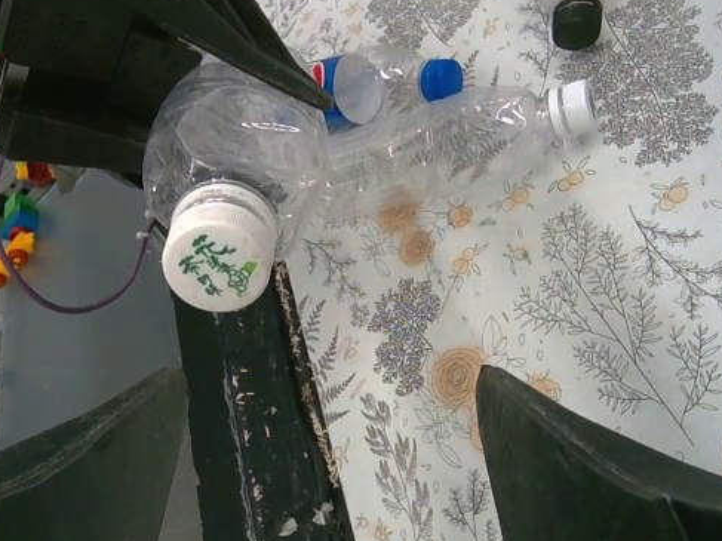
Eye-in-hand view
If the photo were cut vertically halfway between the white cap near column 574, row 108 and the blue cap near column 442, row 77, would the blue cap near column 442, row 77 be on the left or right piece?
Left.
Is it false that the dark cap near column 580, row 21 sits left of the photo's centre?
Yes.
To approach the white cap near column 574, row 108 from its side facing away from the gripper, should you come in from the left or right, in the camera's view?
Right.
Sweeping across the picture rightward, which of the blue cap near column 442, row 77 or the dark cap near column 580, row 21 gets touched first?
The blue cap.
